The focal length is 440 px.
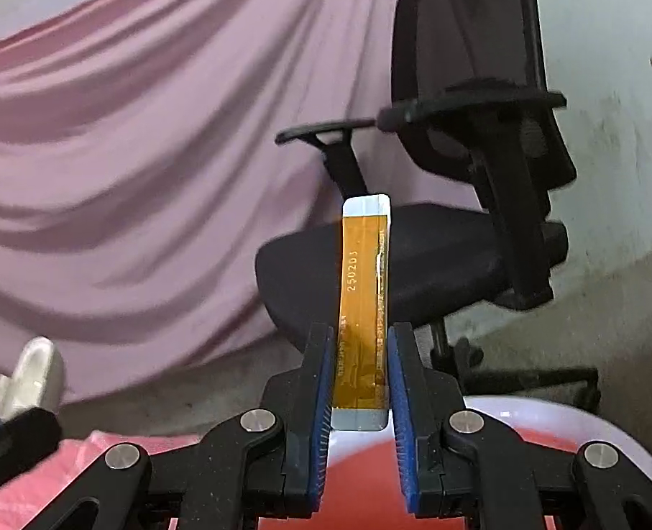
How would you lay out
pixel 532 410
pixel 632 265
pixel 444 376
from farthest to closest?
pixel 632 265 → pixel 532 410 → pixel 444 376

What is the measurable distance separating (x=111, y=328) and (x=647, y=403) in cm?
127.0

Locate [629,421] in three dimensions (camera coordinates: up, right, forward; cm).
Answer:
(-35.8, 64.4, 75.0)

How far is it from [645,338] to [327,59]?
111.8cm

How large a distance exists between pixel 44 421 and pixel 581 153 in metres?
1.467

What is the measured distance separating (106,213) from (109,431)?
0.665 meters

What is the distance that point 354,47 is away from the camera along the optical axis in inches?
37.56

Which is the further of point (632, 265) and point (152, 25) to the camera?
point (632, 265)

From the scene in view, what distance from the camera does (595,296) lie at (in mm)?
1244

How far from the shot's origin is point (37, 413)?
0.121 meters

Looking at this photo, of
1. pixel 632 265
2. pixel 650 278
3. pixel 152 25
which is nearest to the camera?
pixel 152 25

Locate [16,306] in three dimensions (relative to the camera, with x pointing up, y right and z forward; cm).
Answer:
(-12.5, -78.8, 92.4)

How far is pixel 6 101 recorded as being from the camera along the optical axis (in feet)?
2.735

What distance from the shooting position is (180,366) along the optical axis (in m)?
1.036

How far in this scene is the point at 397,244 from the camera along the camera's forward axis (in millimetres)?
659

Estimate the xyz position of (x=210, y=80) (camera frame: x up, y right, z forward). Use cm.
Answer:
(41.6, -27.2, 93.0)

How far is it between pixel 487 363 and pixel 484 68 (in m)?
0.793

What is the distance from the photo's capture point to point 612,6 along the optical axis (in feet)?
3.619

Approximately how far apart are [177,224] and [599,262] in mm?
1326

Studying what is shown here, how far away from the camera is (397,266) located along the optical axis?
563 mm

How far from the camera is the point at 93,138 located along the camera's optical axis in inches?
36.34

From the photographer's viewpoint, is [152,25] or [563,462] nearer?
[563,462]
